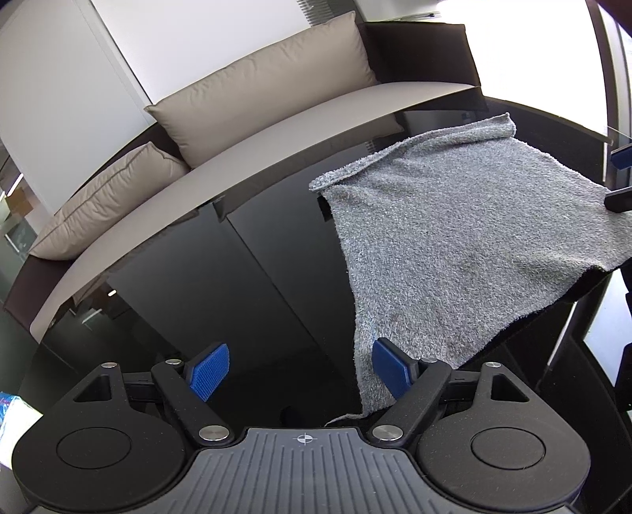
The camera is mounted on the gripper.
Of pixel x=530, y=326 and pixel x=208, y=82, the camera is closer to pixel x=530, y=326.
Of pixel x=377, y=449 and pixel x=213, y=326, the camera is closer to pixel x=377, y=449.
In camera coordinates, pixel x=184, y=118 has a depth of 1050 millimeters.
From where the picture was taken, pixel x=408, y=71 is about 941 millimeters away.
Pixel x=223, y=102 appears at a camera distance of 1030 millimeters.
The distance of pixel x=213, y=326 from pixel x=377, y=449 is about 236 millimeters.
